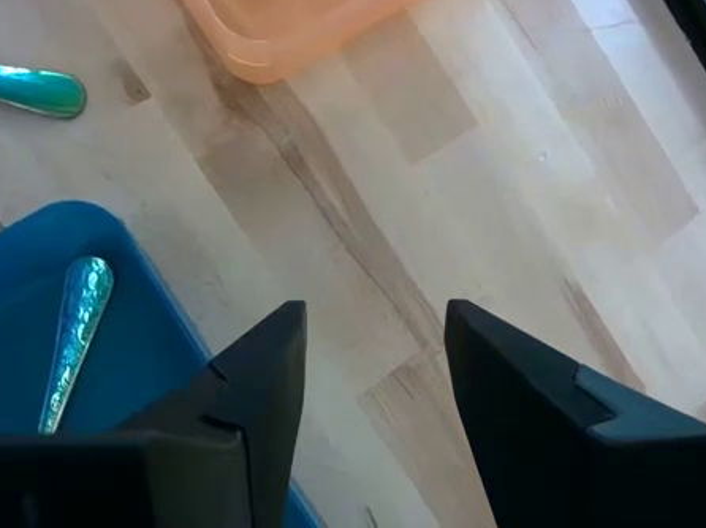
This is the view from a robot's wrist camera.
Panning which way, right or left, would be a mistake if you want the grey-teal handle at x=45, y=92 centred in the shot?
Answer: Right.
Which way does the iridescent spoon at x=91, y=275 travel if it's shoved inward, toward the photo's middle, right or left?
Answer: Right.
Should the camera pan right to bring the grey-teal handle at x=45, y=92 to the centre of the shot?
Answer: No.
